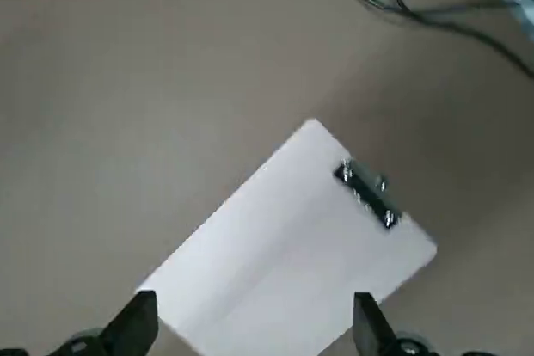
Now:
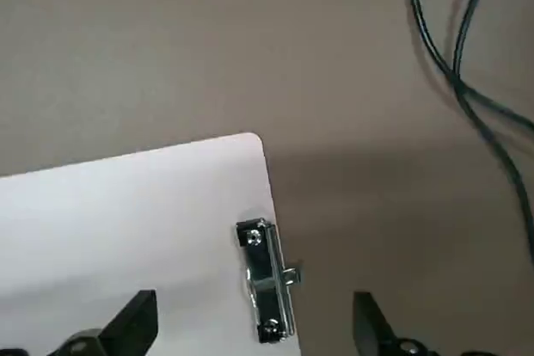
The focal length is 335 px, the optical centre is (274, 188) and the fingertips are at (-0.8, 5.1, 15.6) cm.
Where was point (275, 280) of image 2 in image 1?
[375, 192]
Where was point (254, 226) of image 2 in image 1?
[343, 166]
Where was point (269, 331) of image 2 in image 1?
[388, 223]
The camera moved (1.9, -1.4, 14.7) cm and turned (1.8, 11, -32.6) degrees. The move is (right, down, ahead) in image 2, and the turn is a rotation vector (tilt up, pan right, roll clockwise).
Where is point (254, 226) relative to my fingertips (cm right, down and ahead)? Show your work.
Same point in image 1: (343, 166)
Lens distortion: small
With the camera's turn undone = (343, 166) rotated by (-1.8, -11, 32.6) degrees = (279, 199)
Shift in y = 199 − 226 = -27 px
Pixels from centre = 199 − 188 = 11 px
Depth = (focal length × move down − pixels from centre × move ahead) ÷ shift = (335 × (-1.4) − 11 × 14.7) ÷ (-27) = (-469 − 161.7) ÷ (-27) = -630.7 ÷ (-27) = 23.4 cm
Right of the camera = (x − centre x) × depth ÷ focal length = (254 − 274) × 23.4 ÷ 335 = -1.4 cm
Down from the camera = (y − centre y) × depth ÷ focal length = (226 − 188) × 23.4 ÷ 335 = 2.7 cm
Offset = (right, down, depth) − fingertips = (-1.4, 2.7, 23.4) − (-0.8, 5.1, 15.6) = (-0.6, -2.4, 7.8) cm
Between the fingers? no
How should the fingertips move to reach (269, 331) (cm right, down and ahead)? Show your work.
Same point in image 1: (388, 223)
Lens distortion: small
With the camera's turn undone = (388, 223) rotated by (-1.8, -11, 32.6) degrees = (286, 268)
Shift in y = 268 − 331 = -63 px
Pixels from centre = 268 − 188 = 80 px
Depth = (focal length × move down − pixels from centre × move ahead) ÷ shift = (335 × (-1.4) − 80 × 14.7) ÷ (-63) = (-469 − 1176) ÷ (-63) = -1645 ÷ (-63) = 26.1 cm
Right of the camera = (x − centre x) × depth ÷ focal length = (269 − 274) × 26.1 ÷ 335 = -0.4 cm
Down from the camera = (y − centre y) × depth ÷ focal length = (331 − 188) × 26.1 ÷ 335 = 11.1 cm
Offset = (right, down, depth) − fingertips = (-0.4, 11.1, 26.1) − (-0.8, 5.1, 15.6) = (0.4, 6.0, 10.5) cm
Between the fingers? no
